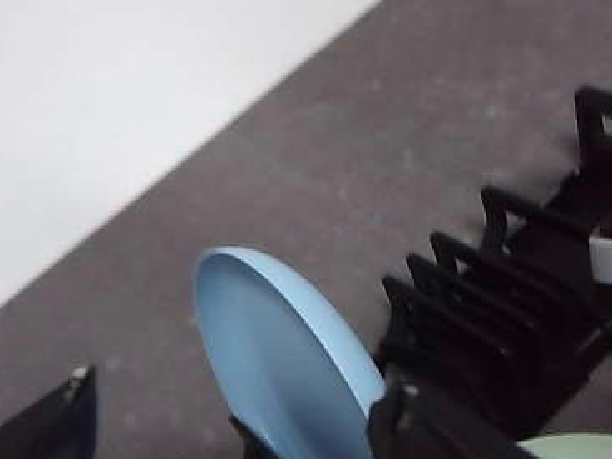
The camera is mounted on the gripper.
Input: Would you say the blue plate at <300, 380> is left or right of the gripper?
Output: My answer: right.
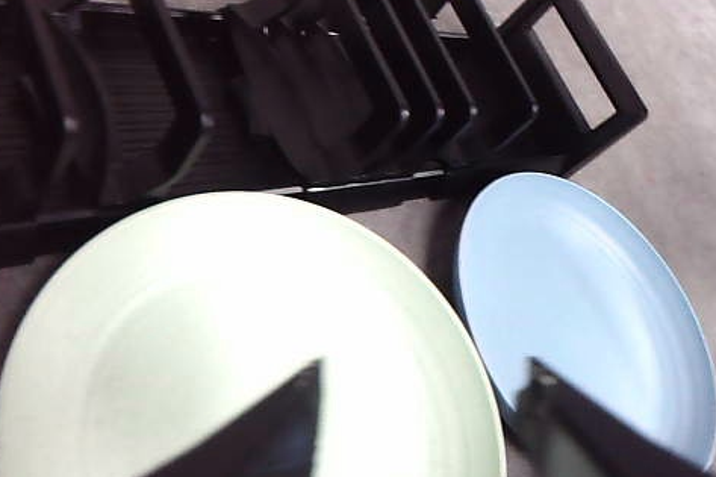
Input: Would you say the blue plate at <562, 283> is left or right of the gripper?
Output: My answer: right.
